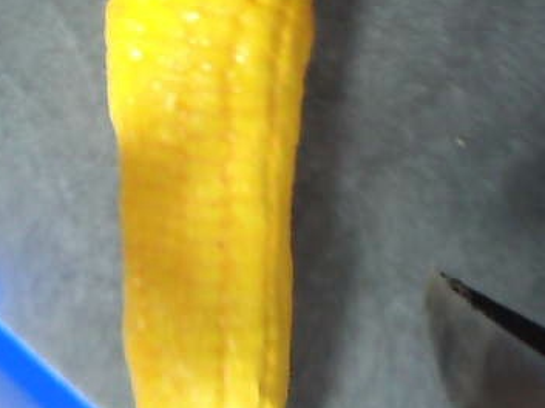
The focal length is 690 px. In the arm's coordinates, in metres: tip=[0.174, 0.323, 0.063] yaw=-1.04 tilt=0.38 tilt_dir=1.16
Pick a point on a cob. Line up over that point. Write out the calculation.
Cob: at (209, 187)
Going straight down, the gripper lands at: (218, 300)
Offset right in the picture: about -0.002 m
Offset up in the picture: about 0.022 m
Picture right, in the arm's axes = (cos(yaw), sin(yaw)) = (cos(-1.04), sin(-1.04)) = (0.506, -0.862)
Picture up, in the arm's axes = (-sin(yaw), cos(yaw)) = (0.862, 0.506)
Move = offset right * picture right + offset up * picture up = -0.002 * (0.506, -0.862) + 0.022 * (0.862, 0.506) = (0.018, 0.013) m
New position = tip + move = (0.174, 0.323) + (0.018, 0.013) = (0.192, 0.336) m
Length of the move = sqrt(0.018^2 + 0.013^2) = 0.022 m
Lined up to begin with (within 0.02 m)? 0.022 >= 0.02, so no
